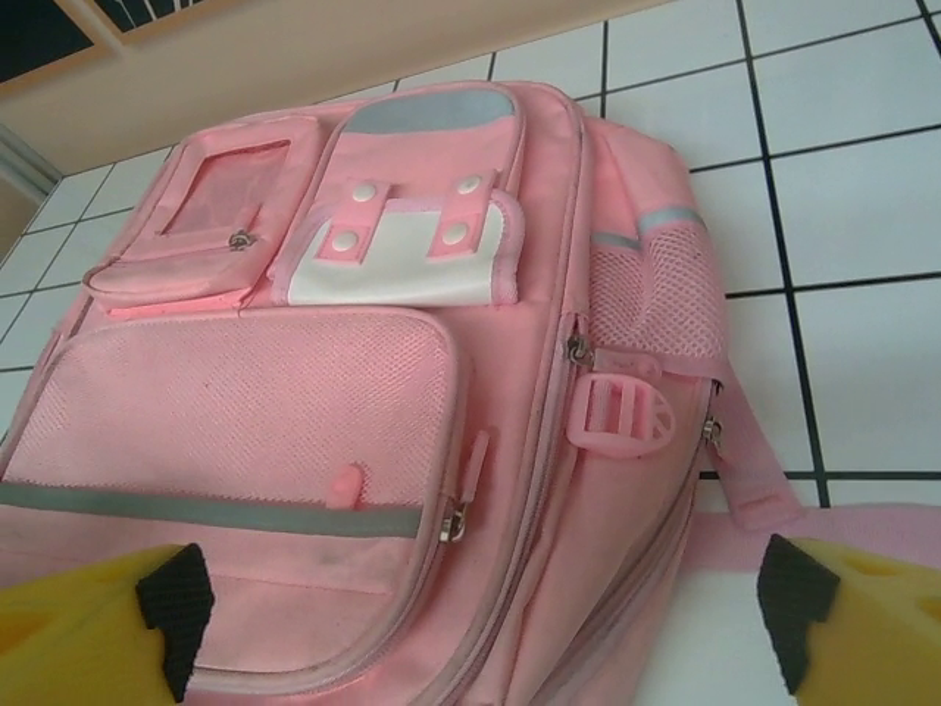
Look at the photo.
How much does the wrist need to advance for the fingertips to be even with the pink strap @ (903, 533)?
Approximately 4.1 in

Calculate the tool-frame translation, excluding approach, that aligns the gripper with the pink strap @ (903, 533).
Right 6.6 in / down 3.6 in

